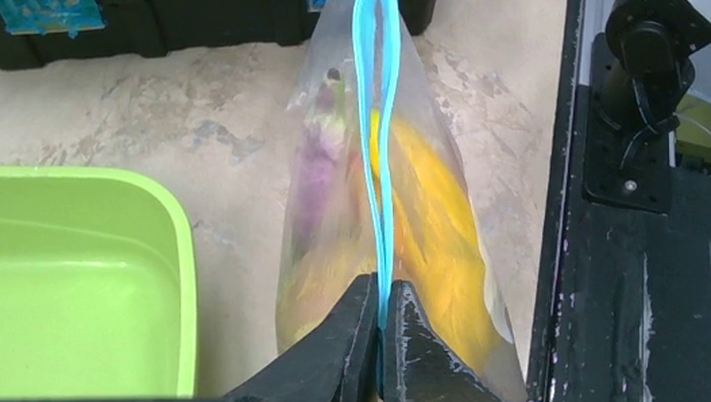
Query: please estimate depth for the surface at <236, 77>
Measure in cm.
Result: 52.4 cm
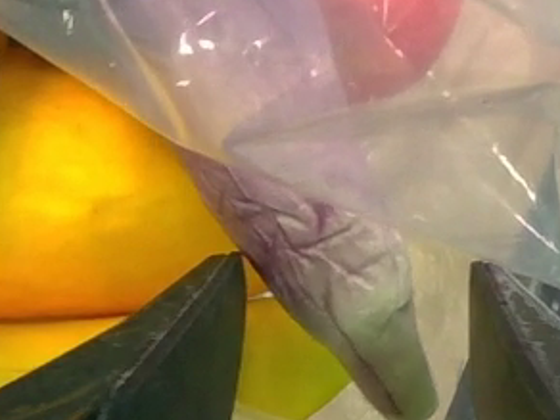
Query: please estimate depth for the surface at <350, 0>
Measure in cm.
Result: 14.1 cm
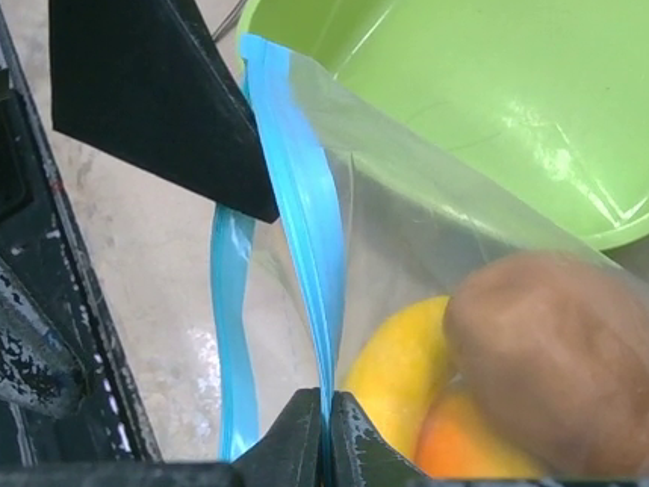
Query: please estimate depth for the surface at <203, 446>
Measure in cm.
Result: 37.9 cm
